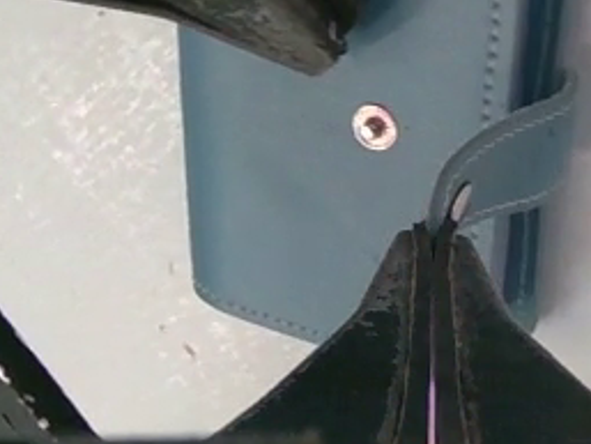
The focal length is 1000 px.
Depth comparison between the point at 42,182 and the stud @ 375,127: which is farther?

The point at 42,182.

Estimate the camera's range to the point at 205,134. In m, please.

About 0.204 m.

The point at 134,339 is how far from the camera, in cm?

About 28.0 cm.

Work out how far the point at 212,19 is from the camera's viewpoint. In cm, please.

About 16.5 cm.

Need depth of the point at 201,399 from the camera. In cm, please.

About 27.8 cm.

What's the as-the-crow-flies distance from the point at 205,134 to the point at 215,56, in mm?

About 17 mm.

